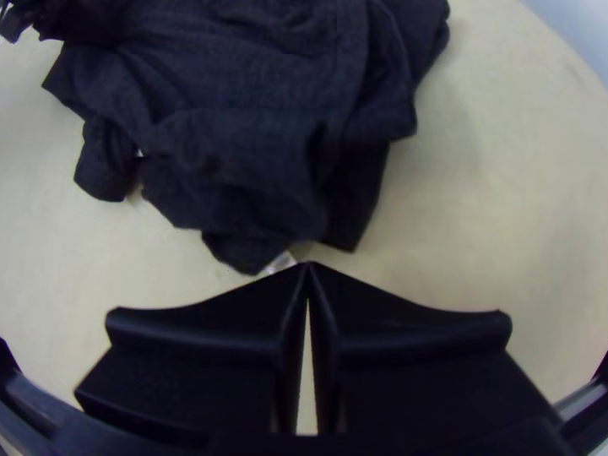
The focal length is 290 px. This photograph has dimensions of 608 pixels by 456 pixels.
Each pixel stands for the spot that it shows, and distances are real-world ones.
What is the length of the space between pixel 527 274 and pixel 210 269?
0.670 ft

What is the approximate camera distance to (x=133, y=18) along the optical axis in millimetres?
172

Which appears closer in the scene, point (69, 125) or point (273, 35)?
point (273, 35)

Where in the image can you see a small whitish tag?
(280,264)

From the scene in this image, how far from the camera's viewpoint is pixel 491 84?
162mm

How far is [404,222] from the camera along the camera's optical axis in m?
0.160

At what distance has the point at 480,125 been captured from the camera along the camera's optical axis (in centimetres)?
16.1

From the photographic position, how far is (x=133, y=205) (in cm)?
17.4

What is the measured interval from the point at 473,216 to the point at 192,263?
17.4 centimetres

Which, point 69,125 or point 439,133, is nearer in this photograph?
point 439,133

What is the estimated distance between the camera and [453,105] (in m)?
0.164

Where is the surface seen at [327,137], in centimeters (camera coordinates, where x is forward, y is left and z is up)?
(13.8, -1.1, 4.5)

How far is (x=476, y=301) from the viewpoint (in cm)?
15.3

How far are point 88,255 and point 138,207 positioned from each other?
63mm

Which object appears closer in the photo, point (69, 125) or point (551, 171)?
point (551, 171)

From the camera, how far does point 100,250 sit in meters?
0.174

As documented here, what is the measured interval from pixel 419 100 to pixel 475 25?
10.8 cm

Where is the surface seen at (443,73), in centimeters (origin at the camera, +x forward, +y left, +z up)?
(16.6, -9.9, 10.6)
